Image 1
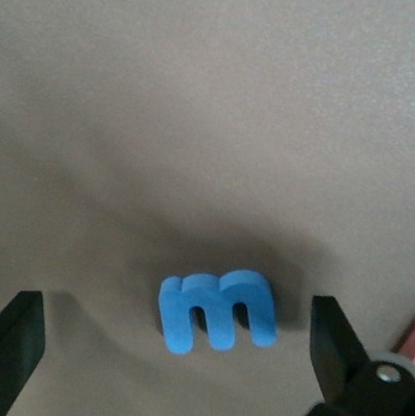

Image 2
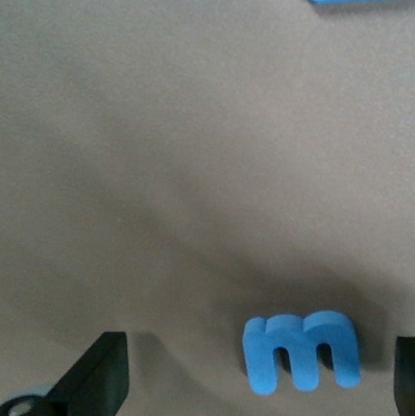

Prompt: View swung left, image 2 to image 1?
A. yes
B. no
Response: B

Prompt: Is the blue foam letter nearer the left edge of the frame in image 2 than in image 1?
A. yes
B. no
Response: B

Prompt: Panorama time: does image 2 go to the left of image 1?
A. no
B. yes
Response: B

